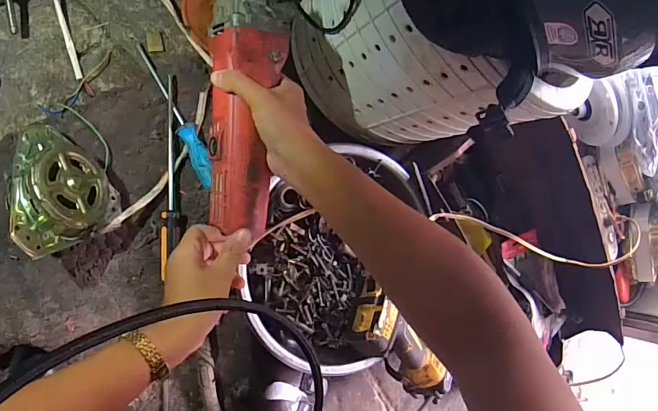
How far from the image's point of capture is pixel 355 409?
696mm

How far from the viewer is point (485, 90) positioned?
0.416 meters

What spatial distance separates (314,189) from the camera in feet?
1.289

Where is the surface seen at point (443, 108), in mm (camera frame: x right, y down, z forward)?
(134, -107, 488)

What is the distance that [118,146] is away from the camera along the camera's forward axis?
1.808ft

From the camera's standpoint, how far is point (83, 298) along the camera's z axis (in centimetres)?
50.7

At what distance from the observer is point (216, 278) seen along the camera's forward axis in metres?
0.391

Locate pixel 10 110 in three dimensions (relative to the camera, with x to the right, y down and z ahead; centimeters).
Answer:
(-41.5, -14.6, 49.4)

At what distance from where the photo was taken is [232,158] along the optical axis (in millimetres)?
415

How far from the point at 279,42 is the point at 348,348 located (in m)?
0.374

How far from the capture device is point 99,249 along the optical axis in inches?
20.83

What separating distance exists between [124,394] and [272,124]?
260 mm

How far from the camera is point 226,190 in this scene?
0.418 m

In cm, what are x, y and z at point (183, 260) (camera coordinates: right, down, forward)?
(-13.2, 5.0, 39.3)
